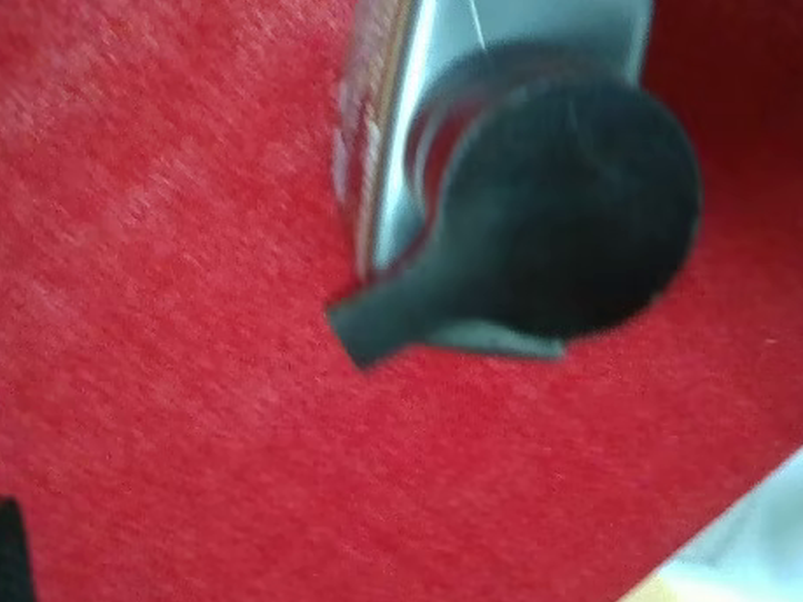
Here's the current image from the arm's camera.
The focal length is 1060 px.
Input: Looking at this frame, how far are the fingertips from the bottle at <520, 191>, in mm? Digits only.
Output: 44
